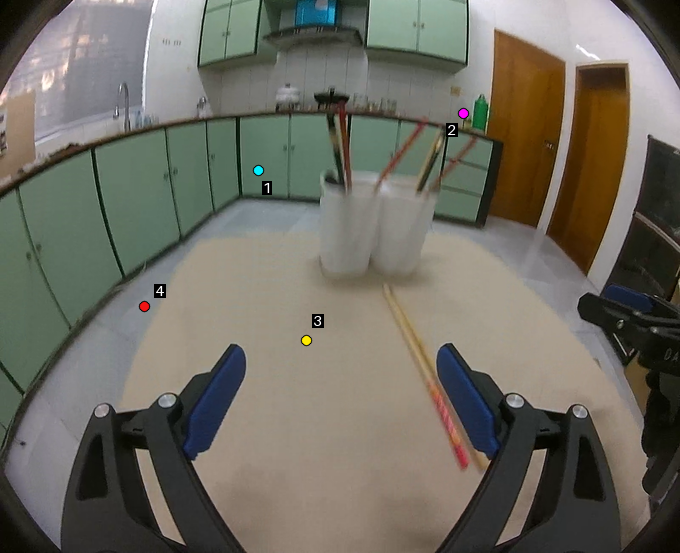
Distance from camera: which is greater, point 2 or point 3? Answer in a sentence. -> As for point 2 and point 3, the farther away is point 2.
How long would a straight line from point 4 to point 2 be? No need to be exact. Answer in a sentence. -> The Euclidean distance from point 4 to point 2 measures 281 cm.
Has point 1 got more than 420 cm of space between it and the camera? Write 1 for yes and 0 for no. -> 0
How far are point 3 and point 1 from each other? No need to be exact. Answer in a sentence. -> A string stretched from point 3 to point 1 would measure 212 cm.
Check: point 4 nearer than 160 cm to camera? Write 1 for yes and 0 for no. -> 1
